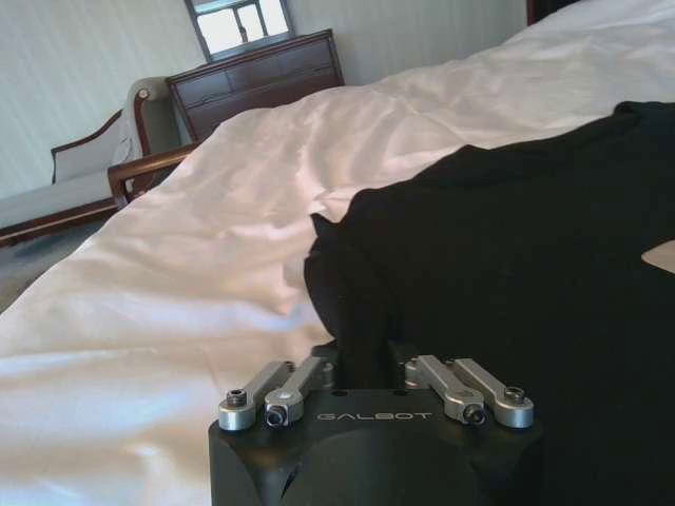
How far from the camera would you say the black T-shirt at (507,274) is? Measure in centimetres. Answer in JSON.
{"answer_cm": 25}

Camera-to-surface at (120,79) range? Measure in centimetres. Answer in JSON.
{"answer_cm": 301}

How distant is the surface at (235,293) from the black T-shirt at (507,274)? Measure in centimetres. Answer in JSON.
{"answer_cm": 18}

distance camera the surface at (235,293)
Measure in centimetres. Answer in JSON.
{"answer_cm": 30}

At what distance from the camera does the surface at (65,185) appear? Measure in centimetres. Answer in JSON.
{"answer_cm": 294}

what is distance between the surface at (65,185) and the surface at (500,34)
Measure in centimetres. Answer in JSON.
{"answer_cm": 340}

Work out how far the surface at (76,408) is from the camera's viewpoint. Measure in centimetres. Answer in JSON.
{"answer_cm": 21}

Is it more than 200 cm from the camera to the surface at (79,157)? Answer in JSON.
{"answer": true}

